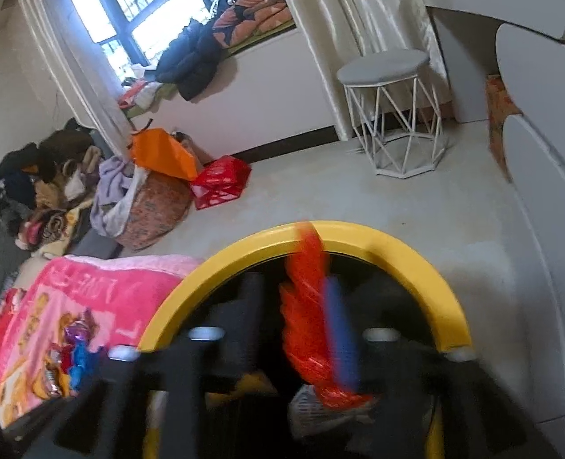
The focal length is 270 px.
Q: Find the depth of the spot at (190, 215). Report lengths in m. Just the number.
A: 1.55
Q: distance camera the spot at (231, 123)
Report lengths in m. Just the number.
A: 1.49
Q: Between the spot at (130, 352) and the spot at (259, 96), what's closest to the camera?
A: spot at (130, 352)
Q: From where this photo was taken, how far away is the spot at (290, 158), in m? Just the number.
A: 1.50
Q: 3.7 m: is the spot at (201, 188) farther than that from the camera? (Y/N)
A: N
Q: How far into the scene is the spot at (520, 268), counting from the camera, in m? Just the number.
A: 0.53
